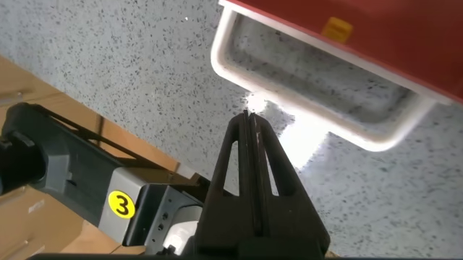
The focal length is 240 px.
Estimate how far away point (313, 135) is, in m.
0.210
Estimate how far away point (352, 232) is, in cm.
23.0
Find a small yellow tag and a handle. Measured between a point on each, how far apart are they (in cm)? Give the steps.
Small yellow tag: at (338, 28), depth: about 14.4 cm
Handle: at (373, 141), depth: about 16.3 cm
Difference across the image: about 7.8 cm
Depth difference = 16.3 - 14.4 = 1.9 cm
Straight-line distance = sqrt(difference across the image^2 + depth difference^2) = sqrt(7.8^2 + 1.9^2) = 8.0 cm
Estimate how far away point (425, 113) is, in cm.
15.7
